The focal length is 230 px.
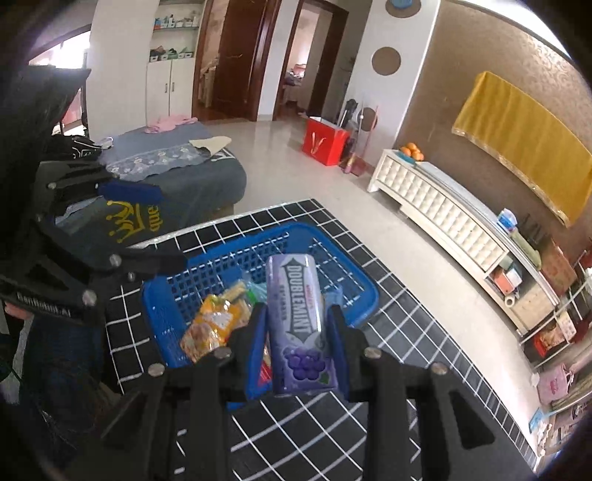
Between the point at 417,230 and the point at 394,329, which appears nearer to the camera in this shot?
the point at 394,329

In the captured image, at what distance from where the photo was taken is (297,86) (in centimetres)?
350.0

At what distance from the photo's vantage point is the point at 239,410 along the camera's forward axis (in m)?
0.247

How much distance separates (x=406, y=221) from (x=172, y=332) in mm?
1644

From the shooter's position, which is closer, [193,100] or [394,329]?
[394,329]

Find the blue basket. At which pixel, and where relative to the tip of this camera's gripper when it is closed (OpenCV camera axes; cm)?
[366, 292], offset (9.1, 1.7, 16.1)

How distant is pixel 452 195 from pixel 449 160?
441 mm

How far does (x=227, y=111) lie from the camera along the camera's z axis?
2.764 m

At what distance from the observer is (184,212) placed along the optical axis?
0.673 meters

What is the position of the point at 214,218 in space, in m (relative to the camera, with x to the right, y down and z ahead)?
(-0.306, -0.124, 0.794)

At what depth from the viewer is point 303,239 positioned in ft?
1.150

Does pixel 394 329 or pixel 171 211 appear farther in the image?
pixel 171 211

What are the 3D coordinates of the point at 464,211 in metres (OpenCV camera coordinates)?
(1.076, -0.258, 1.149)

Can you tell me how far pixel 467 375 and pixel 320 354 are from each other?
0.470 metres

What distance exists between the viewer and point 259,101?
7.963 ft

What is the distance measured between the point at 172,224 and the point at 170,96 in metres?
2.057

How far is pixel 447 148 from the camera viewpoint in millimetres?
1354

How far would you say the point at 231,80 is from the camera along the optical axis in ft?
7.938

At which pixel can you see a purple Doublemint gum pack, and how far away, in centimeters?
(299, 320), 10.8 centimeters
